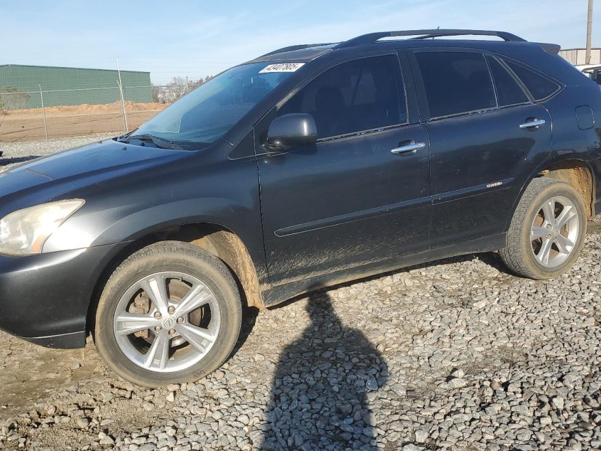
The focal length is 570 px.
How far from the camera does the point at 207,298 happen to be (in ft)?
10.8

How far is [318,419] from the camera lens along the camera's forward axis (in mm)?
2950

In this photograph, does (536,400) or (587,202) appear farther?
(587,202)

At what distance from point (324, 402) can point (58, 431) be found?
1.37 meters

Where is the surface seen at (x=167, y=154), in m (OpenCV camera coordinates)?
(-0.79, -0.42, 3.41)

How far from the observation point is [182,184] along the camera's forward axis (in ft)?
10.5

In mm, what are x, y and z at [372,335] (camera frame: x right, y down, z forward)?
(481, 738, 3894)

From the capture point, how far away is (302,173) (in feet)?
11.4

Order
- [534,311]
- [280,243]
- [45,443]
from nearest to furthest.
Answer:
1. [45,443]
2. [280,243]
3. [534,311]

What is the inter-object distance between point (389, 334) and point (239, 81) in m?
2.10

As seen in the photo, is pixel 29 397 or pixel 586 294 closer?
pixel 29 397

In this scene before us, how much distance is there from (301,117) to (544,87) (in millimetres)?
2336

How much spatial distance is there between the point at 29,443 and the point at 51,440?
0.33ft

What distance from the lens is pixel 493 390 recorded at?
3.14m

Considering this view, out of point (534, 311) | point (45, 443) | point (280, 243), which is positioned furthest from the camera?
point (534, 311)

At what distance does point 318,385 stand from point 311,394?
10 cm

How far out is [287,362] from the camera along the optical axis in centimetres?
357

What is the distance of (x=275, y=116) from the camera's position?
3.52 m

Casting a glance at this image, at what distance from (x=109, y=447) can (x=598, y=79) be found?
1159cm

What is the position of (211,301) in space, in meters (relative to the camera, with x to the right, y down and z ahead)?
(-0.52, 0.44, 3.32)

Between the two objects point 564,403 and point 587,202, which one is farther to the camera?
point 587,202

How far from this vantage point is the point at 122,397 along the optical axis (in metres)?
3.20

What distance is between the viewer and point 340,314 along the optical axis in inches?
167
